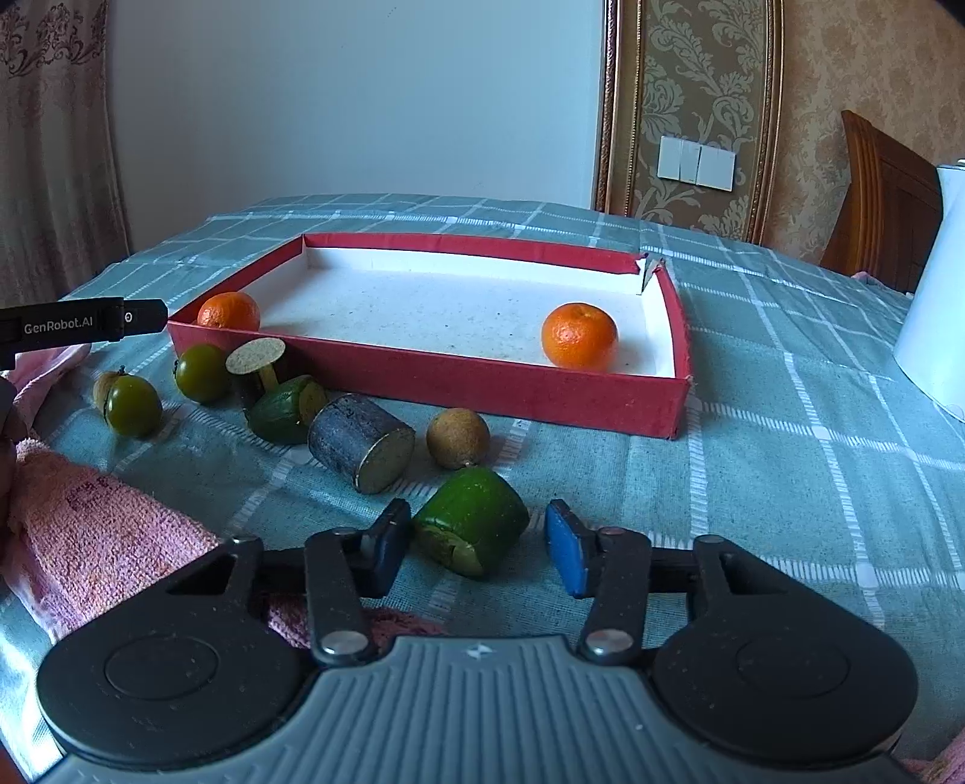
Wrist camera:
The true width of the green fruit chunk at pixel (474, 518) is 3.1 centimetres.
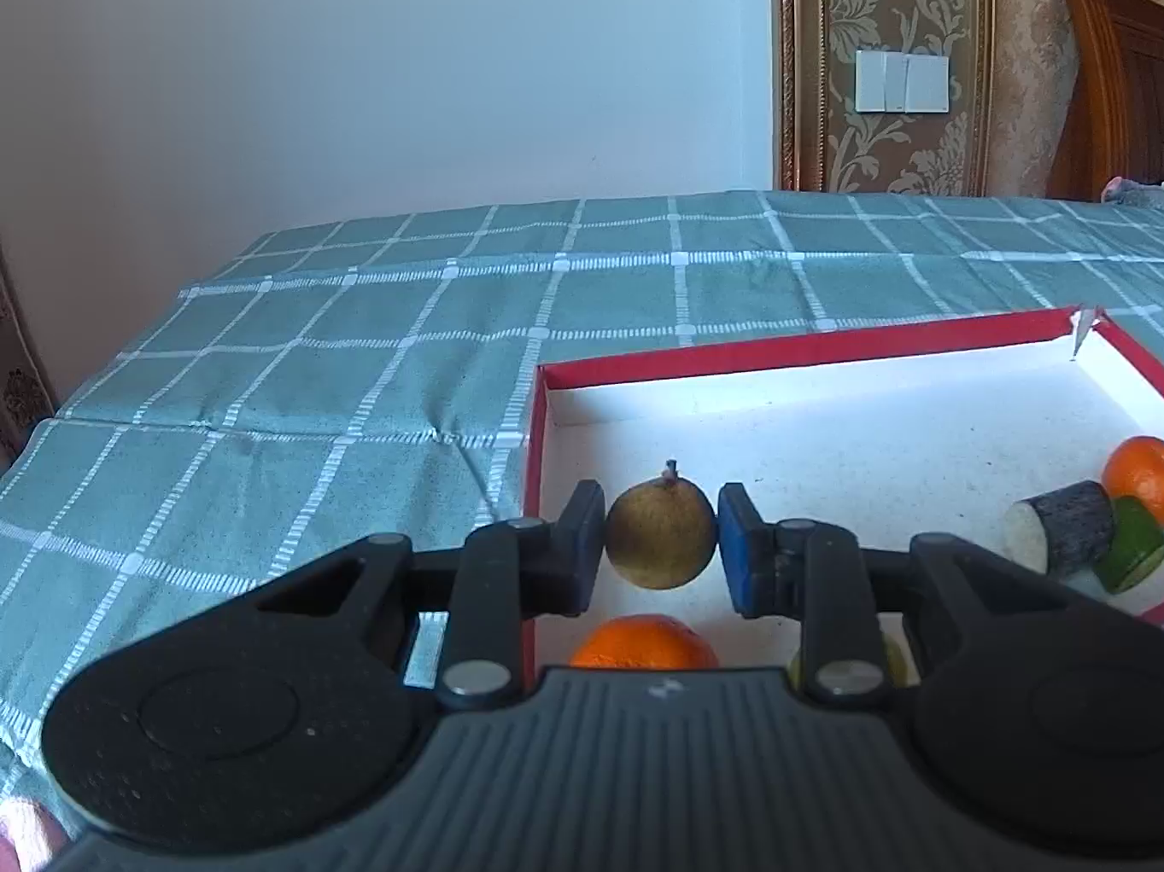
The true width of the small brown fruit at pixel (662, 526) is 2.6 centimetres.
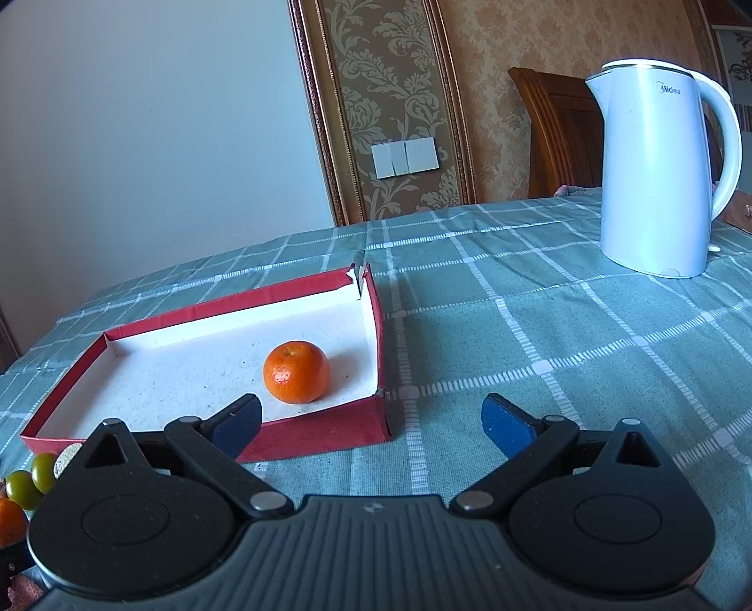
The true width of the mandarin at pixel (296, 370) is 4.4 centimetres.
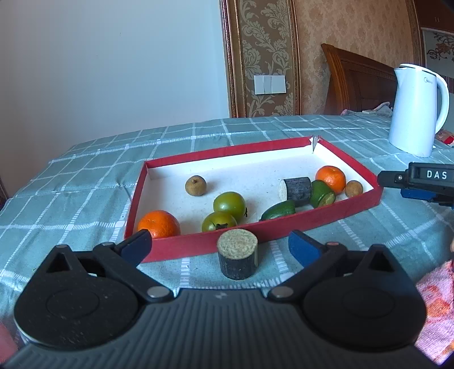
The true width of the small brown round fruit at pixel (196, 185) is 2.8 centimetres.
